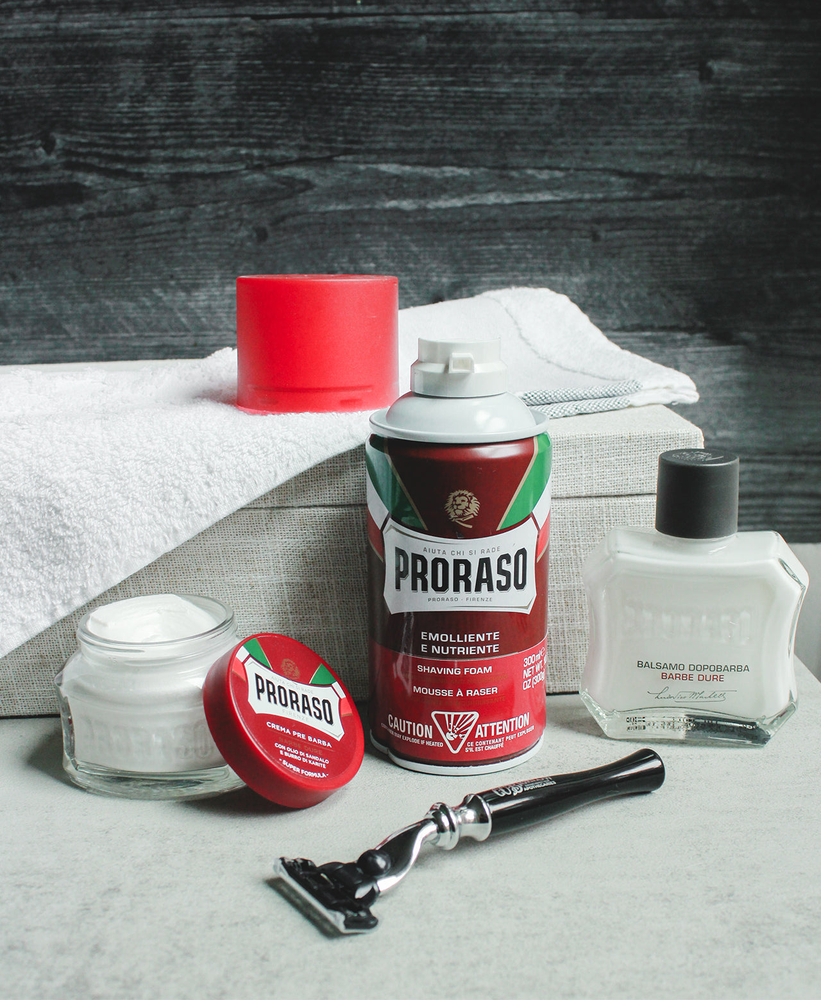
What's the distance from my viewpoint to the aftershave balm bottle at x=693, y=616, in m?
Around 0.522 meters

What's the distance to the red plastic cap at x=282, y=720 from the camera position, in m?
Around 0.489 meters

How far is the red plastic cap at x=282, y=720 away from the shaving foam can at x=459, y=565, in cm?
Around 8.1 centimeters

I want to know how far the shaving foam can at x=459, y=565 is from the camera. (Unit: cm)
Around 48.9 centimeters

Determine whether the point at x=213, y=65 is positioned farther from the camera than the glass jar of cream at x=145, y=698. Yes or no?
Yes

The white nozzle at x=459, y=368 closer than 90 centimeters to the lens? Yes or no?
Yes

